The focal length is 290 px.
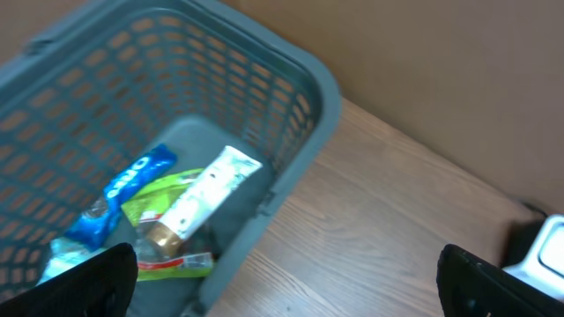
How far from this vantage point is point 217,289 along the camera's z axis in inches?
9.03

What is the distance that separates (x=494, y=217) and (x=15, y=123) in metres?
0.780

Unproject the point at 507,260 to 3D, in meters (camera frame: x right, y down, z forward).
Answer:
(0.419, 0.189, 0.530)

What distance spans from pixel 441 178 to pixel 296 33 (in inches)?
16.99

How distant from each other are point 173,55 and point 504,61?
48.2 centimetres

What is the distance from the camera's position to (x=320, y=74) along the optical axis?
0.311 m

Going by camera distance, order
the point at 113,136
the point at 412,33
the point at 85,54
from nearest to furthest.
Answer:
the point at 85,54 → the point at 113,136 → the point at 412,33

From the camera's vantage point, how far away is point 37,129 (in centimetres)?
33.0

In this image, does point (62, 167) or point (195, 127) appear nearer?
point (62, 167)

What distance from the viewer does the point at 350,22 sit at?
1.697 ft

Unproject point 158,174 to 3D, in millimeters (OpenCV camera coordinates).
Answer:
(-214, 27, 491)

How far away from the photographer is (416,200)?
1.865 feet

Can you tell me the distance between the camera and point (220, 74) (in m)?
0.402

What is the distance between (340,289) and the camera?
489 mm

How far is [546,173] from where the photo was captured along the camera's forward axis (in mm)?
510

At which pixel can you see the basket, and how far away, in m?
[291,56], 0.317 m

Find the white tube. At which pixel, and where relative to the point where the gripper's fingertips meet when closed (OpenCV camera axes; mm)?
(207,195), offset (-116, 23, 351)

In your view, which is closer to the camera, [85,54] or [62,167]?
[85,54]

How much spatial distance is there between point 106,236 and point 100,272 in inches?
17.70
